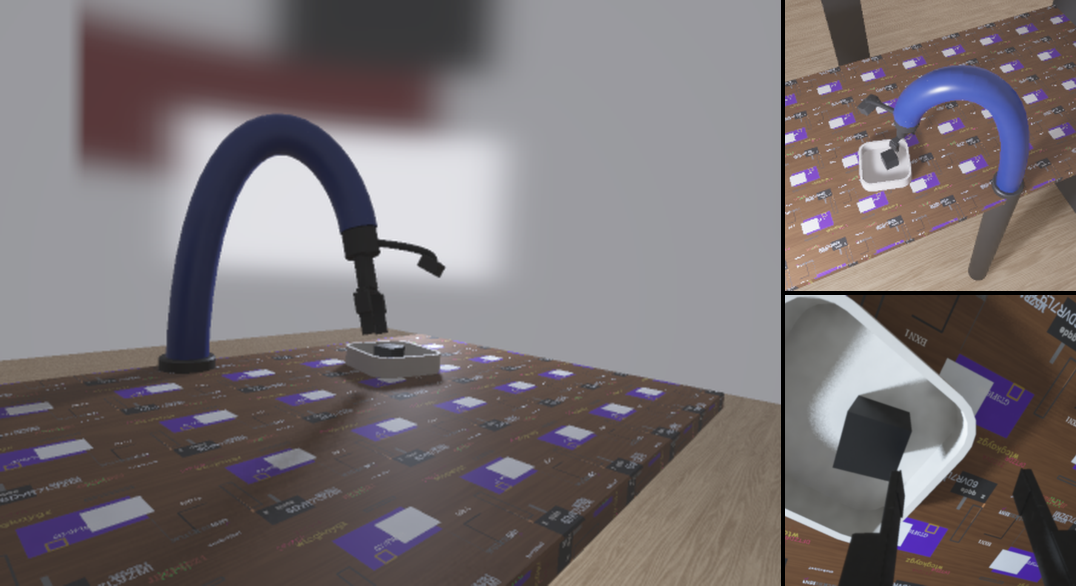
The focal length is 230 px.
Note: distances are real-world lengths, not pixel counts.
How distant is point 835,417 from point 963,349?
0.109 m

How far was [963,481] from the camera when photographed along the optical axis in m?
0.220

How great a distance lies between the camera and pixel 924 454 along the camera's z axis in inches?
7.89

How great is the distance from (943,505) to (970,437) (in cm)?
9.5

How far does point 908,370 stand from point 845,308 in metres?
0.058

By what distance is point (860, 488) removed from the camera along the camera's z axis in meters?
0.207

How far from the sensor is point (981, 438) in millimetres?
204

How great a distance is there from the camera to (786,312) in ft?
0.430

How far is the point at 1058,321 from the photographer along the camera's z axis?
0.171 m

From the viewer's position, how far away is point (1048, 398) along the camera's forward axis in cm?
19.5

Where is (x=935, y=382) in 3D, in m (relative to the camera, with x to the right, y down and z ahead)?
(0.003, -0.036, 0.144)

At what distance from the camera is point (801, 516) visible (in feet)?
0.570

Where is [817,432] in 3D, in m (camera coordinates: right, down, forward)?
(-0.087, -0.006, 0.182)

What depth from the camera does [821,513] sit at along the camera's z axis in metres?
0.188

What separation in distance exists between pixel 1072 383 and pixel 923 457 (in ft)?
0.459

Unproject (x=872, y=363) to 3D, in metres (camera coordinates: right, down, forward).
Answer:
(-0.041, -0.054, 0.165)

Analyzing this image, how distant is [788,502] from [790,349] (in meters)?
0.109

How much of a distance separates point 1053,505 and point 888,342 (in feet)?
0.756
